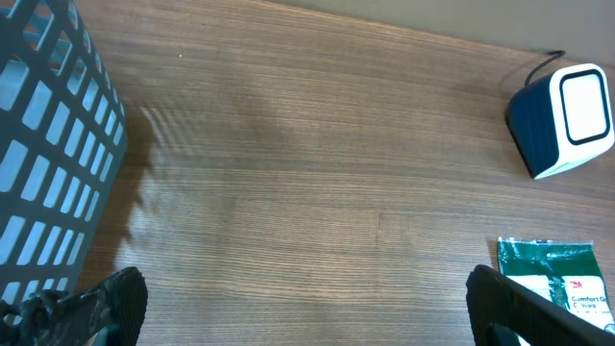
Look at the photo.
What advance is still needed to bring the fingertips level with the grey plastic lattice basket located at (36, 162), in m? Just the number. 0.108
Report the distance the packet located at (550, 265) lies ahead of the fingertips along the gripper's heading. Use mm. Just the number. 214
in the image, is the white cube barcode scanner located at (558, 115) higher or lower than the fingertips Higher.
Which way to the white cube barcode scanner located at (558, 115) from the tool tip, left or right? right
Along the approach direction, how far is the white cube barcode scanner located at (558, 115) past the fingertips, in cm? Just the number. 28.0
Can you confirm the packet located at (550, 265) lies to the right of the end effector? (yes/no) Yes.
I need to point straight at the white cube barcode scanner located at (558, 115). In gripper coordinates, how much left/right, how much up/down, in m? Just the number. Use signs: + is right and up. [0.290, -0.025]
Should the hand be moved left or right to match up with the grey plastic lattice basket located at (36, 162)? left
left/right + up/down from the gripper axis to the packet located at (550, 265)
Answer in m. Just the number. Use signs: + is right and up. [0.290, -0.190]
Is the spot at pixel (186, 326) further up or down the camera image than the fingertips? Down.
